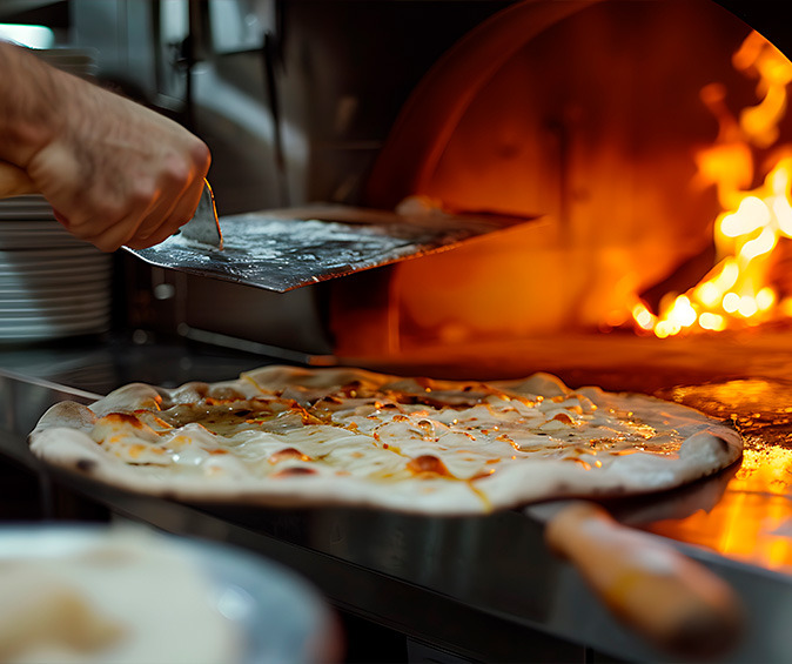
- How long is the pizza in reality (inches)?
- 13.4 inches
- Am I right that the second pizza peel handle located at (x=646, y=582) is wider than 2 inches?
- No
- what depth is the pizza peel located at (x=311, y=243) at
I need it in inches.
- 31.8 inches
